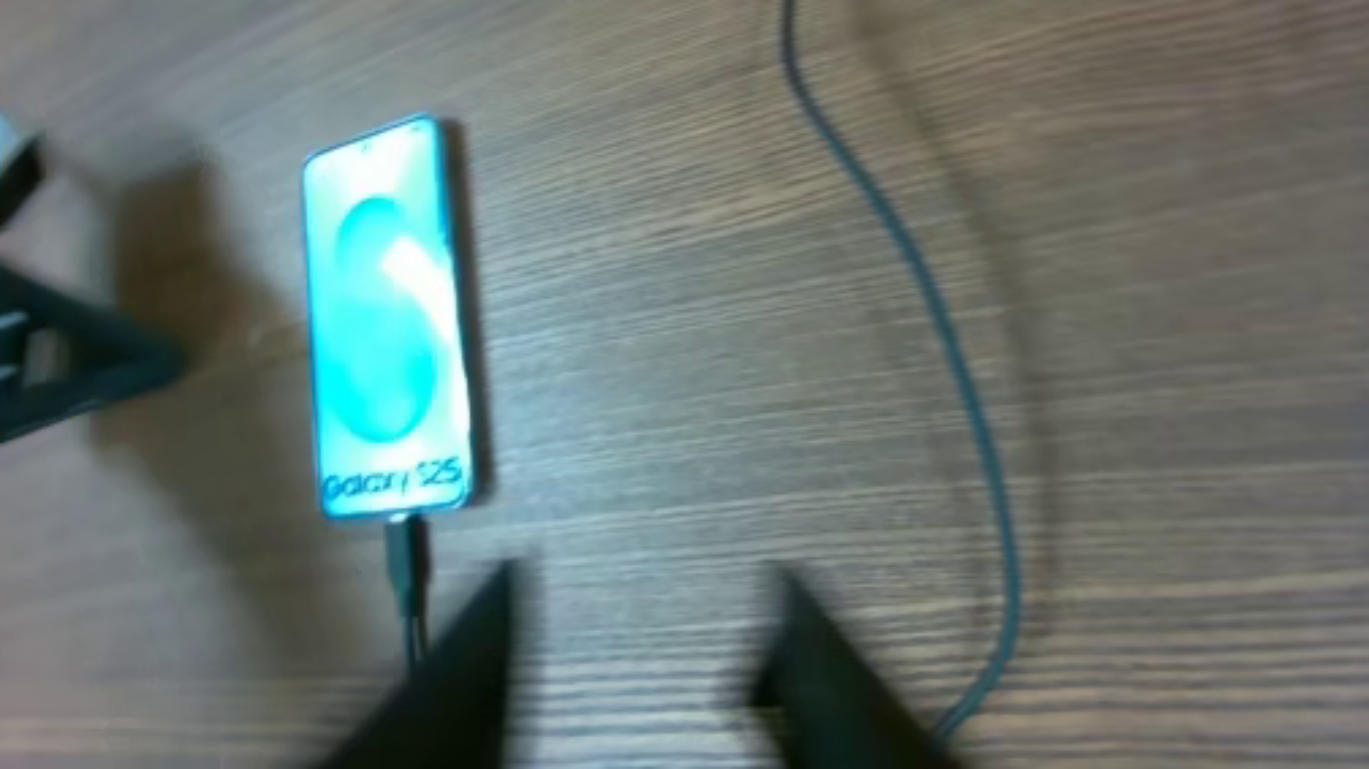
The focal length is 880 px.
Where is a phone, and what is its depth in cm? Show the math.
Location: (392, 400)
Endpoints: (373, 134), (400, 511)
Size in pixels = √((400 - 373)² + (511 - 134)²) = 378 px
Physical size ≈ 14.3 cm
Distance from the camera = focal length · physical size / size in pixels = 880 · 14.3 / 378 = 33.3 cm
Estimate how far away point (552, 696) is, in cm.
28.7
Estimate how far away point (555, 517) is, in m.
0.295
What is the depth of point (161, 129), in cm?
40.8
